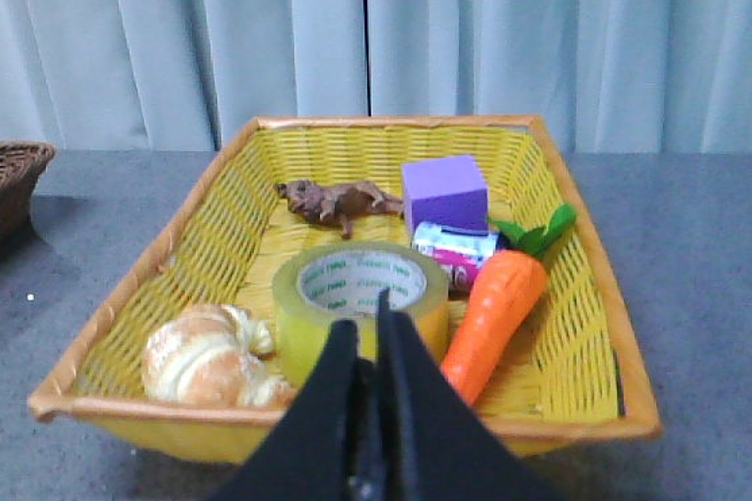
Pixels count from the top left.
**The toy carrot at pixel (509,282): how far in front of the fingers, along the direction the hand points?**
Close to 25.8 centimetres.

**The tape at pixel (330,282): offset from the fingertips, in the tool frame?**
The hand-frame displacement from the fingertips to the tape at pixel (330,282) is 2.6 centimetres left, 14.9 centimetres down and 30.1 centimetres forward.

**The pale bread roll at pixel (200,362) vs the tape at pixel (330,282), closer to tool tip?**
Looks like the pale bread roll.

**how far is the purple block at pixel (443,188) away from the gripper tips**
Estimated at 40.0 centimetres.

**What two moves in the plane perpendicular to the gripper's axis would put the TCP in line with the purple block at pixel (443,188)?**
Go 5.8 centimetres right and 11.0 centimetres down.

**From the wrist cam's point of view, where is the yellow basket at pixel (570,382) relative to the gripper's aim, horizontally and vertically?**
About 10.6 centimetres right and 14.9 centimetres down.

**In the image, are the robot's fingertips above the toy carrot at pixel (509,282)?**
No.

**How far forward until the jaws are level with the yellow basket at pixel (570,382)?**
19.5 centimetres ahead.

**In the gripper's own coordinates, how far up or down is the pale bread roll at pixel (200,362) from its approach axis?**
Move 13.7 centimetres down.

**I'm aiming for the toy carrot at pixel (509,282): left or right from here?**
My answer: right.

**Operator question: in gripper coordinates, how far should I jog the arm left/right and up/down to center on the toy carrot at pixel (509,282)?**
Move the gripper 8.5 centimetres right and 12.5 centimetres down.

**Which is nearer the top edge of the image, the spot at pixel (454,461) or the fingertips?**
The fingertips are nearer the top of the image than the spot at pixel (454,461).

